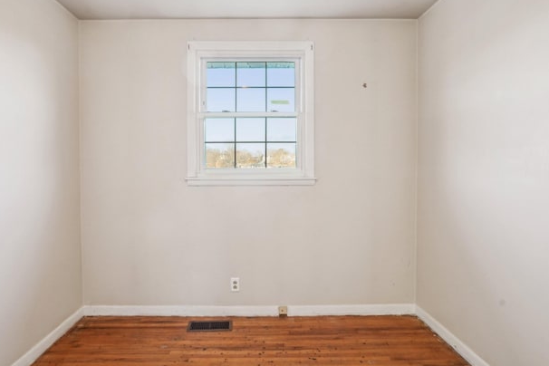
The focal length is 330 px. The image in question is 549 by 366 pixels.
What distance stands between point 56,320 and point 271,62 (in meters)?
2.71

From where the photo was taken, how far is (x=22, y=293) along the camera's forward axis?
2124mm

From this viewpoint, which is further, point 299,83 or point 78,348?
point 299,83

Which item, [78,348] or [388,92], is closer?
[78,348]

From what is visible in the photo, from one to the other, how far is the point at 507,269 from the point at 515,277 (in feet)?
0.21

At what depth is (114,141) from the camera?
2808mm

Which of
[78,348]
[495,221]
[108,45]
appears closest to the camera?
[495,221]

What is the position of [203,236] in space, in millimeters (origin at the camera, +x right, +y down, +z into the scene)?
(-623, 471, 2849)

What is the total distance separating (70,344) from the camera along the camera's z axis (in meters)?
2.41

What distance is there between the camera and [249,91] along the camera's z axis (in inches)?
115

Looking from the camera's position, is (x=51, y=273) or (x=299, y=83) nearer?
(x=51, y=273)

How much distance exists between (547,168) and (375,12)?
70.5 inches

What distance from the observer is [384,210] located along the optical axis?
287cm

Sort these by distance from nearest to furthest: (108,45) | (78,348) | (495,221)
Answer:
(495,221) → (78,348) → (108,45)

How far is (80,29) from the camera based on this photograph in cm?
278

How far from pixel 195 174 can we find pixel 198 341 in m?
1.33

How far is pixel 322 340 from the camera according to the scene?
2477mm

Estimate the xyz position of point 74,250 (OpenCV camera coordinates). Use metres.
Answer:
(-1.67, 0.57, 2.72)

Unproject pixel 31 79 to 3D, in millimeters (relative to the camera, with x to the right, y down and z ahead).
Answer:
(-1658, -707, 2210)

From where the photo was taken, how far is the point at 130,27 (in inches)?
109

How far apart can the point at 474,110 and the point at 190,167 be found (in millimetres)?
2164

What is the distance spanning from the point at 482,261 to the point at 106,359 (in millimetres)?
2575

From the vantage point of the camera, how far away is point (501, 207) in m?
1.90
